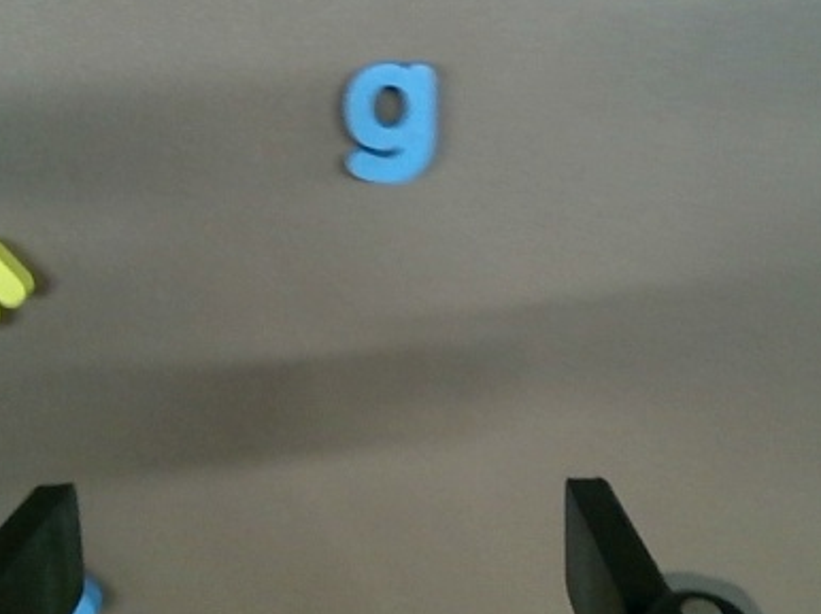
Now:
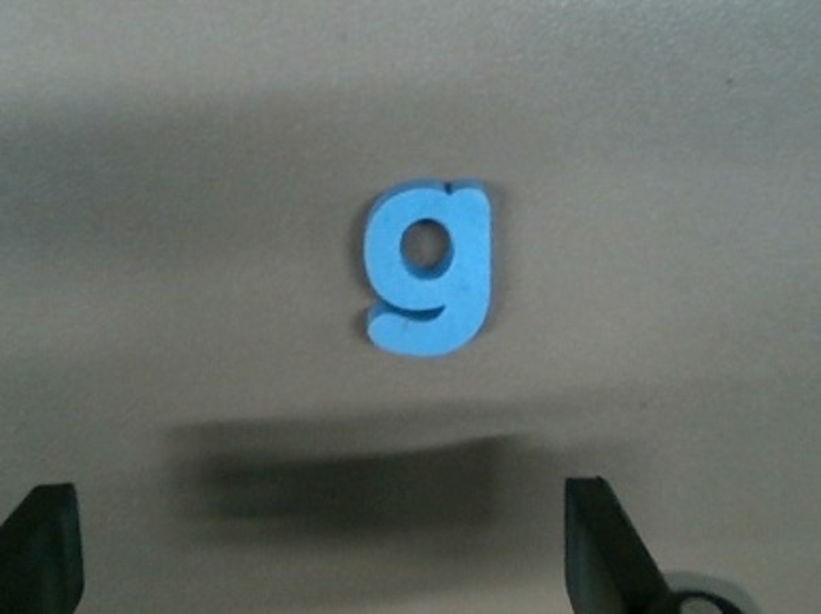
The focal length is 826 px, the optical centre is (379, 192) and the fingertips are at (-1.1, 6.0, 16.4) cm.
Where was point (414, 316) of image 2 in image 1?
[382, 154]
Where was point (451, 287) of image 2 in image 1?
[409, 134]
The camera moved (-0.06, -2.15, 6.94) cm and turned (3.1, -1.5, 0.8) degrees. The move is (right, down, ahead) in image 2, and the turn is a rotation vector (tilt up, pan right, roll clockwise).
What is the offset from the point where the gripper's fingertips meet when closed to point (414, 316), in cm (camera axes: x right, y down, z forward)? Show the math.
In image 1: (382, 154)
Lens distortion: small
Corrected for the turn = (382, 154) rotated by (-3.1, 1.5, -0.8) degrees = (403, 199)
Disparity in y = 199 - 316 = -117 px
Pixels from centre = 199 - 192 = 7 px
Depth = (focal length * move down - pixels from centre * move ahead) / disparity = (826 * (-2.15) - 7 * 6.94) / (-117) = (-1775.9 - 48.58) / (-117) = -1824.48 / (-117) = 15.6 cm
Right of the camera = (x - centre x) * depth / focal length = (414 - 379) * 15.6 / 826 = 0.7 cm
Down from the camera = (y - centre y) * depth / focal length = (316 - 192) * 15.6 / 826 = 2.3 cm
From the fingertips = (right, down, depth) - fingertips = (0.7, 2.3, 15.6) - (-1.1, 6.0, 16.4) = (1.8, -3.7, -0.8) cm
Between the fingers? no
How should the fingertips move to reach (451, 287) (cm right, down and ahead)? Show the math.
In image 1: (409, 134)
Lens distortion: small
Corrected for the turn = (409, 134) rotated by (-3.1, 1.5, -0.8) degrees = (430, 178)
Disparity in y = 178 - 287 = -109 px
Pixels from centre = 178 - 192 = -14 px
Depth = (focal length * move down - pixels from centre * move ahead) / disparity = (826 * (-2.15) - (-14) * 6.94) / (-109) = (-1775.9 - (-97.16)) / (-109) = -1678.74 / (-109) = 15.4 cm
Right of the camera = (x - centre x) * depth / focal length = (451 - 379) * 15.4 / 826 = 1.3 cm
Down from the camera = (y - centre y) * depth / focal length = (287 - 192) * 15.4 / 826 = 1.8 cm
From the fingertips = (right, down, depth) - fingertips = (1.3, 1.8, 15.4) - (-1.1, 6.0, 16.4) = (2.4, -4.2, -1.0) cm
Between the fingers? no
